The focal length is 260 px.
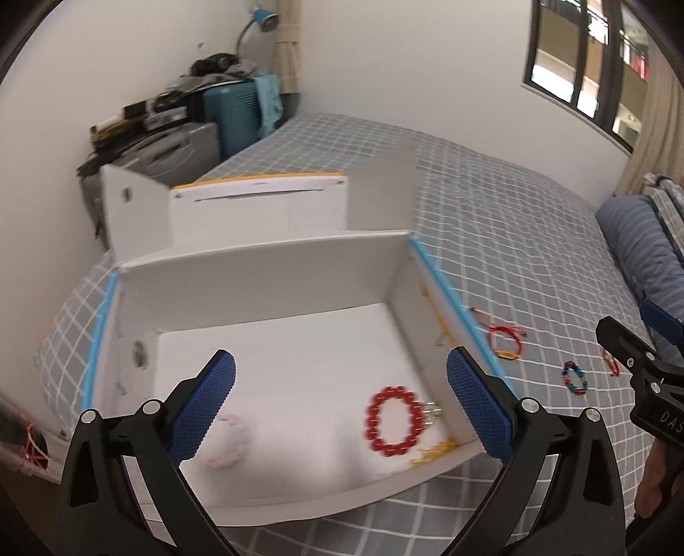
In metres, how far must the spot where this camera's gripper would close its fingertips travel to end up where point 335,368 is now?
0.176

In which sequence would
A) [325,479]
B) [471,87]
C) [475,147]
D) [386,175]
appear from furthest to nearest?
[475,147]
[471,87]
[386,175]
[325,479]

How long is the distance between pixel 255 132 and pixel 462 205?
77.9 centimetres

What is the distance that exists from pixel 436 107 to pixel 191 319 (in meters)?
1.139

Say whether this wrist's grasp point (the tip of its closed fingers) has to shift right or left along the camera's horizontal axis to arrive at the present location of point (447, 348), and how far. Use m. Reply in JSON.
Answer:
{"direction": "right", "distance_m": 0.108}

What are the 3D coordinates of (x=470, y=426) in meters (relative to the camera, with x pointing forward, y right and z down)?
(0.211, 0.131, 0.146)

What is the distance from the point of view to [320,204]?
1.577 ft

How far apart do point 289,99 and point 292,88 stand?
160 millimetres

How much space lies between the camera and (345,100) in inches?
38.49

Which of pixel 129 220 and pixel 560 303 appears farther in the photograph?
pixel 560 303

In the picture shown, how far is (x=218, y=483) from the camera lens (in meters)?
0.182

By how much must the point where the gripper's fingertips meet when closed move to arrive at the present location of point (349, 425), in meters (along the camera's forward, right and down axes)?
(0.115, 0.010, 0.116)

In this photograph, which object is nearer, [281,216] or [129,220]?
[129,220]

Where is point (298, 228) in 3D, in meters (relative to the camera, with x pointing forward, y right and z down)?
(0.474, -0.077, -0.096)

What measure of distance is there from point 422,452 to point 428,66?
3.998 ft

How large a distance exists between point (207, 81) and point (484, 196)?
1024 millimetres

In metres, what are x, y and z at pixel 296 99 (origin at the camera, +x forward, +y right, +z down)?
(1.027, -0.211, -0.866)

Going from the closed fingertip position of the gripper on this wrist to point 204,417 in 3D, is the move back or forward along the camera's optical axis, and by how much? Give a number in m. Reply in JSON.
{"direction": "back", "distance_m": 0.053}

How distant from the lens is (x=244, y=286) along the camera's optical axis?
276 mm

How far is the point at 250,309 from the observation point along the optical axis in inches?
11.98

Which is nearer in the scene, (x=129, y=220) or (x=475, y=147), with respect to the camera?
(x=129, y=220)

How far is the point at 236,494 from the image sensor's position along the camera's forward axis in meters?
0.178

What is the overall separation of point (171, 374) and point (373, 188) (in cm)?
38.1

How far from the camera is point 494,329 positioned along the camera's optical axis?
13.86 inches

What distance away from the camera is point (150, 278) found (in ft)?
0.739

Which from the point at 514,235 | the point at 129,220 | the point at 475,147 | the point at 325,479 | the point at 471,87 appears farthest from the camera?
the point at 475,147

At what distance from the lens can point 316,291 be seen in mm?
314
